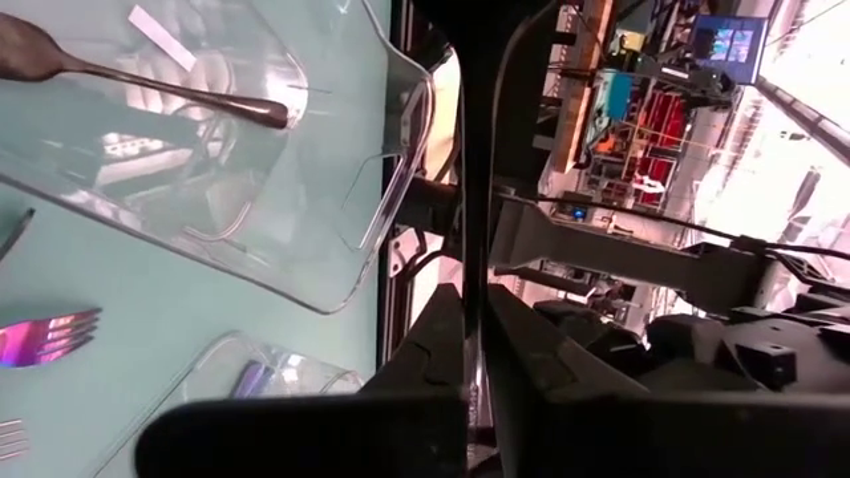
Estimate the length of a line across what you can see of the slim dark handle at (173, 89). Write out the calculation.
Physical size ≈ 13.3 cm
Edges: (72, 64), (287, 118)
Size in pixels = √((287 − 72)² + (118 − 64)²) = 222 px
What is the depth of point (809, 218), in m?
2.99
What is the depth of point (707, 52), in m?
2.54
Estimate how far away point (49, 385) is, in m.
0.23
